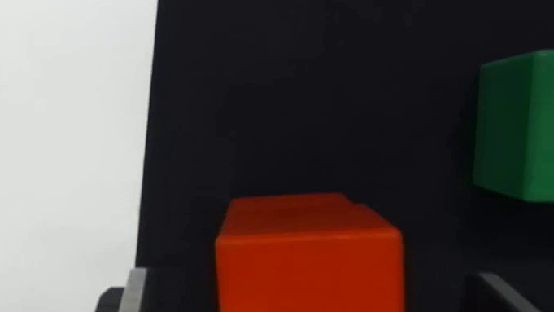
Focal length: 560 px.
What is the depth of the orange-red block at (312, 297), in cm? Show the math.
Actual size ≈ 5.2 cm
Endpoints: (219, 300), (404, 296)
Size in the image = √((404 - 219)² + (300 - 296)²) = 185 px
Distance = focal length · actual size / size in the image = 560 · 5.2 / 185 = 15.7 cm
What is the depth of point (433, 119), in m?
0.23
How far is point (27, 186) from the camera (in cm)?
26.3
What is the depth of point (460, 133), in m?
0.23
